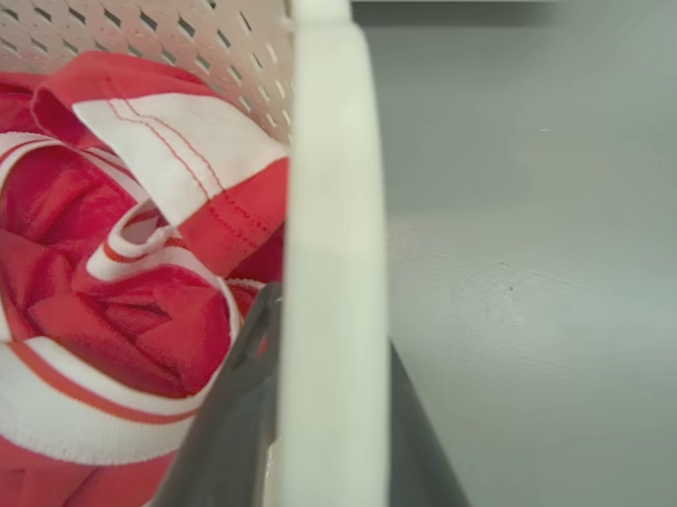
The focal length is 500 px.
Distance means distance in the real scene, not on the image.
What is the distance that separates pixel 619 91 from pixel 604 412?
0.463 ft

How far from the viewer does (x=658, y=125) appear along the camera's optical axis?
21.9cm

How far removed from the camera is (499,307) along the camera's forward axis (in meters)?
0.221

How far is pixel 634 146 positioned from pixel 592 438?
5.07 inches

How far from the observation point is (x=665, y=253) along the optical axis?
0.213m

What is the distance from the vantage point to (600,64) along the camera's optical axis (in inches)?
8.90

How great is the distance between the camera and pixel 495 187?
22.7 centimetres

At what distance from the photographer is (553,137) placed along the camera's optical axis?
226mm

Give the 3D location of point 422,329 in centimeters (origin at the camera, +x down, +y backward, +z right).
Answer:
(3.5, -22.6, 3.8)

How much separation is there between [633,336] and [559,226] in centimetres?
5.7

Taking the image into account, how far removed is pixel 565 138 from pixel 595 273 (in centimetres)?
6.1

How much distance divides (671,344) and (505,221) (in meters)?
0.088

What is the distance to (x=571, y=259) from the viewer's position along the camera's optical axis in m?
0.218

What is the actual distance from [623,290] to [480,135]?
3.62 inches

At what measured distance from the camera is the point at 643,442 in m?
0.211

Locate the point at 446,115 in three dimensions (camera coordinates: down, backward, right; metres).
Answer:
(-0.064, -0.235, 0.050)

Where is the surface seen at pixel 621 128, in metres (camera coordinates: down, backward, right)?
(-0.055, -0.221, 0.123)

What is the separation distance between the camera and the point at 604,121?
0.223 meters
